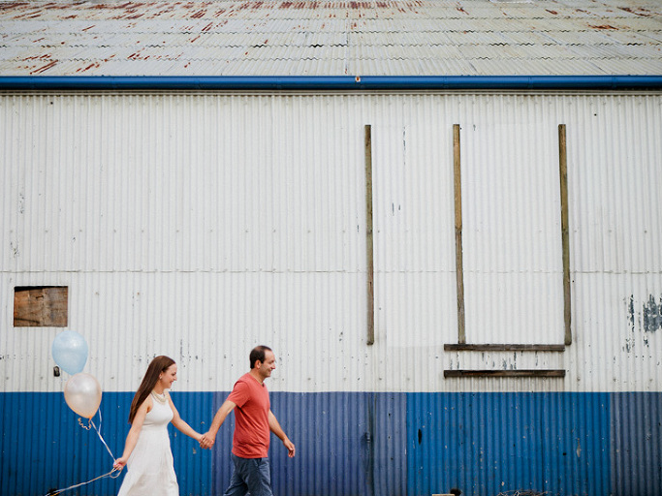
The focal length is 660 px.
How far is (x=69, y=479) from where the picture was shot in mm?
8198

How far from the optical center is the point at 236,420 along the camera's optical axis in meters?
6.32

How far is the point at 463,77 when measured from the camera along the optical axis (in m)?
8.63

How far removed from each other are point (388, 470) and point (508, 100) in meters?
5.04

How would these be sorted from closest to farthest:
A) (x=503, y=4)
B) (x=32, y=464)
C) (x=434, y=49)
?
(x=32, y=464)
(x=434, y=49)
(x=503, y=4)

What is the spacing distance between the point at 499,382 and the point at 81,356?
5.00 m

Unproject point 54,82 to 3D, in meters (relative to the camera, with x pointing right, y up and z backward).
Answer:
(-3.63, 2.17, -8.60)

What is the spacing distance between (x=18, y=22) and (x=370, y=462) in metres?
9.46

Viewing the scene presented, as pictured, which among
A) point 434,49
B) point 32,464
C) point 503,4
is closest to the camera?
point 32,464

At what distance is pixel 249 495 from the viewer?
6.25 m

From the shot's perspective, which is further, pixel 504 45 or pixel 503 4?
pixel 503 4

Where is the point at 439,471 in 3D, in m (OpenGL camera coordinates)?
(1.36, -2.79, -8.29)

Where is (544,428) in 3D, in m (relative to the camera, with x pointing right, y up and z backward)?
(2.67, -2.26, -8.33)

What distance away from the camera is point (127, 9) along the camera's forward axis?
1274 centimetres

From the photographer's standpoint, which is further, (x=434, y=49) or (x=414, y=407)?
(x=434, y=49)

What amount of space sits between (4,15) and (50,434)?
8.18m

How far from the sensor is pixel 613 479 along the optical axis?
8.31 m

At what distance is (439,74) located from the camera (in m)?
8.74

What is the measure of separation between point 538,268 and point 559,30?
4.72m

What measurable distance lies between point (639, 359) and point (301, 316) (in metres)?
4.30

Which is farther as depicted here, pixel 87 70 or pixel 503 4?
pixel 503 4

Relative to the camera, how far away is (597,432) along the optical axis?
8.35 m

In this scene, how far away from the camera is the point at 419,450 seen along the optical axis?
8299 mm
